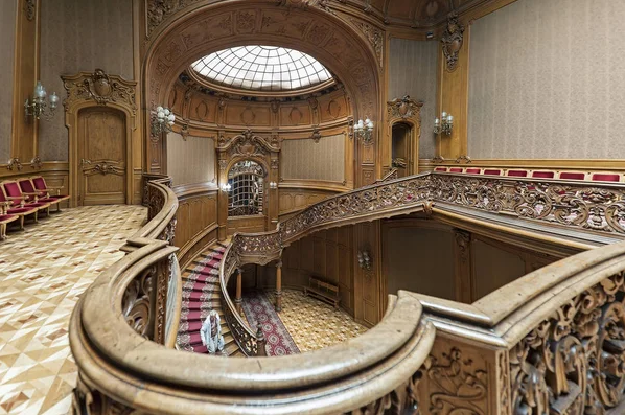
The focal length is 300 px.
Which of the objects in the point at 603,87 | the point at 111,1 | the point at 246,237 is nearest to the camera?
the point at 603,87

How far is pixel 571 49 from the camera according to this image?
22.3 ft

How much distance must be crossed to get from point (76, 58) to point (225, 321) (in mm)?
7550

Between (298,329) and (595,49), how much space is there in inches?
421

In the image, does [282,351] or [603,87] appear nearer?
[603,87]

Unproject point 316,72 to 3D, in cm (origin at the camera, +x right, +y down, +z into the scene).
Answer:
(16, -588, 1317)

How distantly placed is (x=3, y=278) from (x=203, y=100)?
10.8 metres

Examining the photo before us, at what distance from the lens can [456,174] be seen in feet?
20.3

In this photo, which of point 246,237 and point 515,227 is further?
point 246,237

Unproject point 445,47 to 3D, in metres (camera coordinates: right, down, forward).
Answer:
(4.37, -5.24, 9.91)

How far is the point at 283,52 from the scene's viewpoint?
41.8 ft

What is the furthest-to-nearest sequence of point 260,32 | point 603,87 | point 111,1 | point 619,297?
1. point 260,32
2. point 111,1
3. point 603,87
4. point 619,297

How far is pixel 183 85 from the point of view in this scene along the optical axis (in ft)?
37.1

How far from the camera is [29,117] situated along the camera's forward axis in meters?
6.58

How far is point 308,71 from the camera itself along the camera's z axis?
13289mm

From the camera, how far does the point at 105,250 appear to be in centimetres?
407

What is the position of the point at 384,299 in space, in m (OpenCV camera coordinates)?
(2.39, 3.07, 10.08)

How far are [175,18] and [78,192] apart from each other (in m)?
5.21

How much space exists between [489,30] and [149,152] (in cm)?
1005

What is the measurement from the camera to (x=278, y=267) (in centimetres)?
1184

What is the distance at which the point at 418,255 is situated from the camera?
9274 millimetres

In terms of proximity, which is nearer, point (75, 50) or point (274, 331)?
point (75, 50)

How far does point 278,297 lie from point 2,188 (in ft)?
28.5
